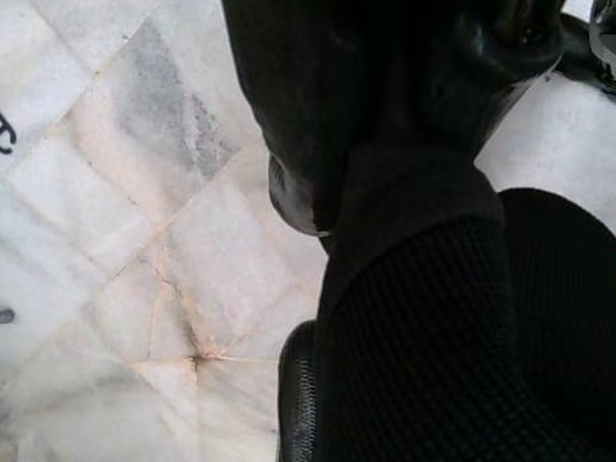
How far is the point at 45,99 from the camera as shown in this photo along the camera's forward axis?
34.14 inches

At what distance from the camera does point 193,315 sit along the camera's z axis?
0.93m

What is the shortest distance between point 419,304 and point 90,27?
0.90 metres

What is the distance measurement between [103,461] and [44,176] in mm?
584

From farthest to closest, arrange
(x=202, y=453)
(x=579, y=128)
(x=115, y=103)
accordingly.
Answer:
(x=202, y=453) → (x=115, y=103) → (x=579, y=128)

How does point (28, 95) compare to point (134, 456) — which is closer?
point (28, 95)

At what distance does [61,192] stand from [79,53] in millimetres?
229

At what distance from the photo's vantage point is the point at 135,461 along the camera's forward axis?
3.433 ft

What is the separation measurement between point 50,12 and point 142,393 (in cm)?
67.0

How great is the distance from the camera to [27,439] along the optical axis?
107.3 centimetres

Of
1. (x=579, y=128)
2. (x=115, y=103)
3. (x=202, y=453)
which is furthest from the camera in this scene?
(x=202, y=453)

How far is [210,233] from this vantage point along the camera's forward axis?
879mm

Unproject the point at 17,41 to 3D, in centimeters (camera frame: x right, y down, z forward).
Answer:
(-45.3, -29.5, 85.3)

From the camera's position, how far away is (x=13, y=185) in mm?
916

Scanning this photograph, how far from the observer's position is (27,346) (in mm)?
1007

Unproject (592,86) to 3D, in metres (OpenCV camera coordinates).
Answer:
(0.383, -0.194, 0.688)

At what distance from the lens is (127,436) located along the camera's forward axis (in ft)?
3.39

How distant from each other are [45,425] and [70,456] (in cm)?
8.3

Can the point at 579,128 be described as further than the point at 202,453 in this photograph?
No

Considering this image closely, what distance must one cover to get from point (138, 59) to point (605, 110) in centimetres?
68.2

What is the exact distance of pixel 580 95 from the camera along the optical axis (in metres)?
0.69

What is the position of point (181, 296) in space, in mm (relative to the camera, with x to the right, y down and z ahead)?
(-220, 116, 920)
